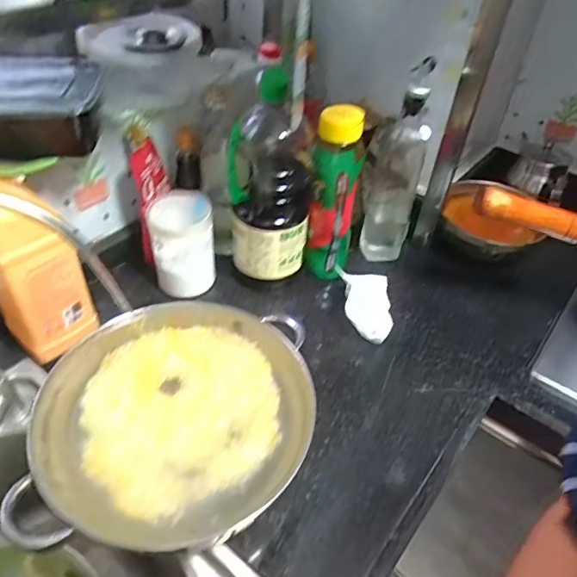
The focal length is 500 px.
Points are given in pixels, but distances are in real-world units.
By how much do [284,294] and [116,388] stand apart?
0.28 m

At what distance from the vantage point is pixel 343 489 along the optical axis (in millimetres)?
520

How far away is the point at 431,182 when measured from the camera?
2.704 feet

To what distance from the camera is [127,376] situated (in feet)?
1.84

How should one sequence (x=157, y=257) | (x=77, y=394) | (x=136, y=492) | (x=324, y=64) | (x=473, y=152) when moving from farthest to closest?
(x=473, y=152)
(x=324, y=64)
(x=157, y=257)
(x=77, y=394)
(x=136, y=492)

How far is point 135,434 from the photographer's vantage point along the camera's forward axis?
51.5cm

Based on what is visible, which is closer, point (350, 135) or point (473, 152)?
point (350, 135)

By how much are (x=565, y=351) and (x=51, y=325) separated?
26.52 inches

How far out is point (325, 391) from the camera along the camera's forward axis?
60.2cm

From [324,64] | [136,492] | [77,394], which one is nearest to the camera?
[136,492]

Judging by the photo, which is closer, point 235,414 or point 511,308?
point 235,414

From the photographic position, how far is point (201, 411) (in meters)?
0.55

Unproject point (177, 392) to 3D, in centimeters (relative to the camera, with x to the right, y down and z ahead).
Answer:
(-12.4, 11.6, 55.6)

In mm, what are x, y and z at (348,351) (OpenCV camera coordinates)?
(79, 83, 654)

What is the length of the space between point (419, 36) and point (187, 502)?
0.60 metres

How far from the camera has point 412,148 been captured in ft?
2.25

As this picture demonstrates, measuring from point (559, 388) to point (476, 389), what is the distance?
0.10 meters

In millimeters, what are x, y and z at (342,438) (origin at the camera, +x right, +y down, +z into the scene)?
(61, 170, 562)

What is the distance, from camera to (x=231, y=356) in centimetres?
58.2

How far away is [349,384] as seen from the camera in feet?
2.01

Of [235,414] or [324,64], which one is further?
[324,64]

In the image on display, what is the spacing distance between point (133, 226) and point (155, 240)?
0.347 feet

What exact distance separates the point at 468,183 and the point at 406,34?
0.984 ft
